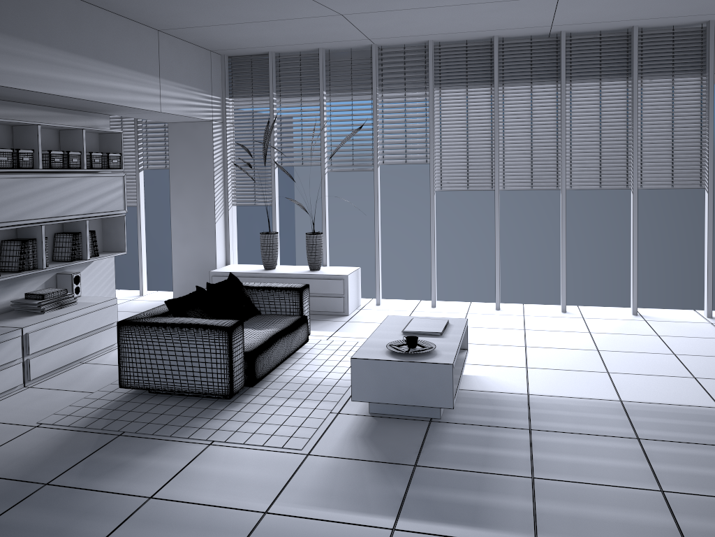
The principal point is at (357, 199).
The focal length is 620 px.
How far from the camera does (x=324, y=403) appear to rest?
4.18m

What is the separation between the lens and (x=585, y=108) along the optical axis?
22.0 feet

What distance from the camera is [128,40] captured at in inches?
229

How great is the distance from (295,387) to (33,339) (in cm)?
204

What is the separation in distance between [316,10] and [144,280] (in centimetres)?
447

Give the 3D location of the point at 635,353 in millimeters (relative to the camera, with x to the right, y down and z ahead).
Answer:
(2351, 1298, 5212)

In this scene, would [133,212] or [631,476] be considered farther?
[133,212]

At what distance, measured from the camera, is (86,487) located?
10.2ft

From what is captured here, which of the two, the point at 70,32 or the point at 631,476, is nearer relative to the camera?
the point at 631,476

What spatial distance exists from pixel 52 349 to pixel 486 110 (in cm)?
494

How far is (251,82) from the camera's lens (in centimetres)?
767

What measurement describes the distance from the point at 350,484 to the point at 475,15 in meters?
4.42

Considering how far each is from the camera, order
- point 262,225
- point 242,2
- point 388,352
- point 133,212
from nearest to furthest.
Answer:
point 388,352, point 242,2, point 133,212, point 262,225

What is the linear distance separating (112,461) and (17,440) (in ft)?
2.44

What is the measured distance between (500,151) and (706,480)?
14.2 ft

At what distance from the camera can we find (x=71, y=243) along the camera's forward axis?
18.4 feet

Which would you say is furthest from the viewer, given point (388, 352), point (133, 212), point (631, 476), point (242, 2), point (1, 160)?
point (133, 212)

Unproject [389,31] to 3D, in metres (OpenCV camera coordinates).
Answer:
(0.34, -1.78, 6.51)

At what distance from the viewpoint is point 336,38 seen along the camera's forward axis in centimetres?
683

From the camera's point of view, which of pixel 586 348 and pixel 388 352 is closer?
pixel 388 352

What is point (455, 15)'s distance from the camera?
591 centimetres

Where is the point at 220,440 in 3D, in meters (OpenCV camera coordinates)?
(-0.81, 1.42, 3.63)

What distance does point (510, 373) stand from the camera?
476 cm
